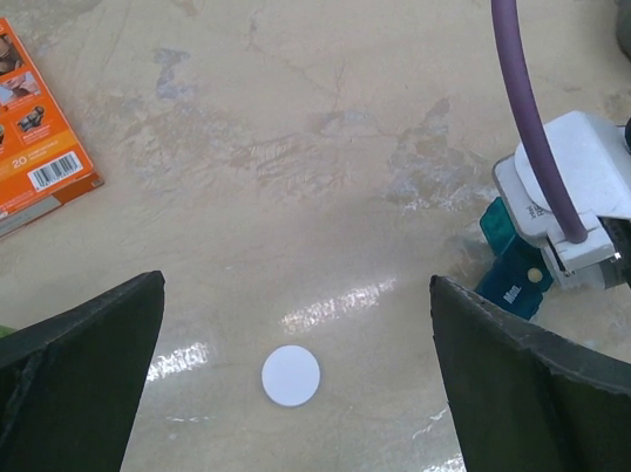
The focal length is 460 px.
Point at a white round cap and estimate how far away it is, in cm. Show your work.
Location: (291, 373)
Edges: (290, 346), (290, 406)
Apparent size = 406 - 346 = 60 px
Real size ~ 3.9 cm
Distance from the camera = focal length * real size / apparent size = 460 * 3.9 / 60 = 29.9 cm
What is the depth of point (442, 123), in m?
0.398
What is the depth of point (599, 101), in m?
0.419
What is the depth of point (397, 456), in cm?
29.7
